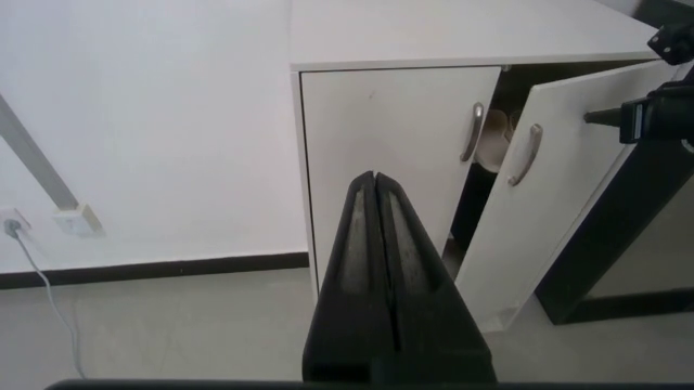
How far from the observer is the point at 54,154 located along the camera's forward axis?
72.0cm

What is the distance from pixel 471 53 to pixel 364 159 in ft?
0.580

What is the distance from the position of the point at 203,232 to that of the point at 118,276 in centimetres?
30.8

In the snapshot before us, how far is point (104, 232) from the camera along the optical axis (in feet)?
2.899

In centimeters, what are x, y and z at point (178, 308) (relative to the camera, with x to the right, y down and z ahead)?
(-45.9, 29.3, 96.0)

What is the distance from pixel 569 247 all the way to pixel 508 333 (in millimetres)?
280

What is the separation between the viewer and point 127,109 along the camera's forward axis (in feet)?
2.215

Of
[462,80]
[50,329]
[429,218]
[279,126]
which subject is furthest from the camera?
[50,329]

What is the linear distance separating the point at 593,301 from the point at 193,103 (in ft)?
3.386

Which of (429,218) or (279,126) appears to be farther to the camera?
(279,126)

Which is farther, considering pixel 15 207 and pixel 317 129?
pixel 15 207

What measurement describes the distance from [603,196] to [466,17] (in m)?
0.525

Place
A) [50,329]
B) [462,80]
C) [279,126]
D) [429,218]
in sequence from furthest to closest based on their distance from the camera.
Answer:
[50,329]
[279,126]
[429,218]
[462,80]

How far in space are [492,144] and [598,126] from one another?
152mm

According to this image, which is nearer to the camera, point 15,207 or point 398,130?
point 398,130

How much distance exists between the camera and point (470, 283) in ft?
2.360

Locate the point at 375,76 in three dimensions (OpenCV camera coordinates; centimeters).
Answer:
(3.1, -13.8, 39.3)

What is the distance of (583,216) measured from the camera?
0.630 metres

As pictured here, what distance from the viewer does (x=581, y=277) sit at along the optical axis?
0.824 meters

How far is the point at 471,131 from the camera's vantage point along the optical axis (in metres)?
0.468

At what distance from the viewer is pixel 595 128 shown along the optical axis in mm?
477

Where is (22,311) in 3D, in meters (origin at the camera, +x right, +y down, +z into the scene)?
(-0.873, 0.298, 0.946)

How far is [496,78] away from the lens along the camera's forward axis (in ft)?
1.373
